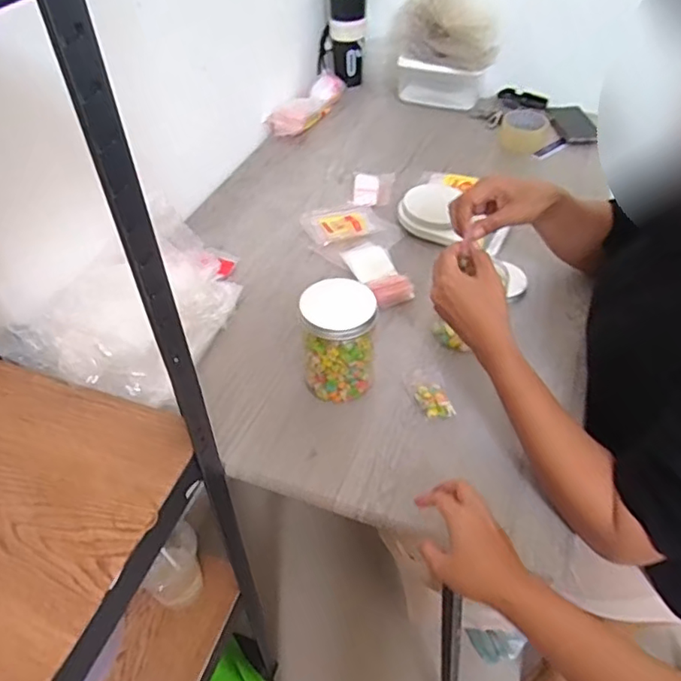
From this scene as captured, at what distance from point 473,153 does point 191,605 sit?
3.316 ft

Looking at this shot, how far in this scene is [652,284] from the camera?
32.26 inches

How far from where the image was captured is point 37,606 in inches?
18.49

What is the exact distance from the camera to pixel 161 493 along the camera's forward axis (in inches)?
21.08

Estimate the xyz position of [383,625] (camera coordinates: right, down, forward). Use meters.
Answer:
(0.093, 0.610, 1.232)

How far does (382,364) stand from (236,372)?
0.640 ft

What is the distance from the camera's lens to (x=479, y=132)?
1.258 meters

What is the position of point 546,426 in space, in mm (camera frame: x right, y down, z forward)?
(211, 88, 588)

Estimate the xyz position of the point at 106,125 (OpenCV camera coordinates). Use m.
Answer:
(-0.141, -0.129, 0.346)

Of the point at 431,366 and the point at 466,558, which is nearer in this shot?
the point at 466,558

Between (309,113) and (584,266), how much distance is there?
0.740 meters

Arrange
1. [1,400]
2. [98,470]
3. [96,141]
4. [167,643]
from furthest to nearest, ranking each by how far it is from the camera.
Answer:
[167,643] → [1,400] → [98,470] → [96,141]

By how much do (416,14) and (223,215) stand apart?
641 mm

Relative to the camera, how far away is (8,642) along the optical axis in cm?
45.0

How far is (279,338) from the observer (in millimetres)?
804

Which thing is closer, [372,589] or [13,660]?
[13,660]

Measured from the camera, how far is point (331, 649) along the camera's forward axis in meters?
1.214

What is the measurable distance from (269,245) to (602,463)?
618 millimetres

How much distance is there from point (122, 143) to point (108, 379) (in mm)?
342

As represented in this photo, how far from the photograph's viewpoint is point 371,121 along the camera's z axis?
4.337 feet

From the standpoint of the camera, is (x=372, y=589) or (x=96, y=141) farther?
(x=372, y=589)

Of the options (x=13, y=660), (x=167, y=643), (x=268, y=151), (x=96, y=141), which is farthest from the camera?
(x=268, y=151)

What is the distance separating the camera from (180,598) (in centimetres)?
79.0
